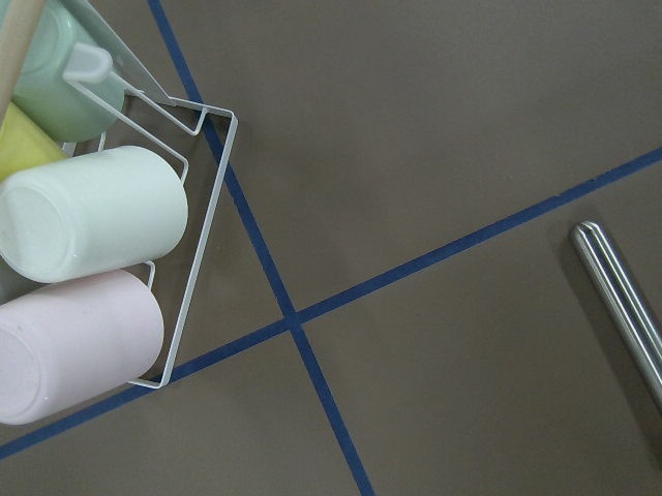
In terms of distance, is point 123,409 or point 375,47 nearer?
point 123,409

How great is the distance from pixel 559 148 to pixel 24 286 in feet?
1.278

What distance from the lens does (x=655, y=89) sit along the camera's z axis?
39.5cm

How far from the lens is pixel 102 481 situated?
14.82 inches

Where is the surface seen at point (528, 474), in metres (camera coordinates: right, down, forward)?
(0.150, 0.171, 0.366)

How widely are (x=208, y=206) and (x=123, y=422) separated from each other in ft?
0.605

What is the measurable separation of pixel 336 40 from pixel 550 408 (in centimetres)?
34.5

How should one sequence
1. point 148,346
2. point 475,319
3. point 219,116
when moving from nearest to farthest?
point 148,346, point 475,319, point 219,116

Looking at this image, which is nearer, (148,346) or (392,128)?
(148,346)

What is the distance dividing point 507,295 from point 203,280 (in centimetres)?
24.3

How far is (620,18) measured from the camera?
40.2 cm

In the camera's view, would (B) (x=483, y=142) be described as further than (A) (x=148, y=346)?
Yes

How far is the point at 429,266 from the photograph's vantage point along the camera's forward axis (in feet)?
1.265

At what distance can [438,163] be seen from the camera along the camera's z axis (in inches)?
15.52

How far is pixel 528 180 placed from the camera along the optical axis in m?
0.390

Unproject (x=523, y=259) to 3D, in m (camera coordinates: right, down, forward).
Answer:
(0.153, 0.007, 0.383)

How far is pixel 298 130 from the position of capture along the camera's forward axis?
0.401 m

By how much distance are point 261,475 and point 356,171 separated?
25.3 centimetres

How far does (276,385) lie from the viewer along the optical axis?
14.94 inches

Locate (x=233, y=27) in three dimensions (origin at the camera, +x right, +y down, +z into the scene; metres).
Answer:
(-0.084, -0.192, 0.413)

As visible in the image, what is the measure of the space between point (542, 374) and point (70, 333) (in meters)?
0.327

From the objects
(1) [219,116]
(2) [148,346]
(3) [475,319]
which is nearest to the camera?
(2) [148,346]

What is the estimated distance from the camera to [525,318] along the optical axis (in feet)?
1.241
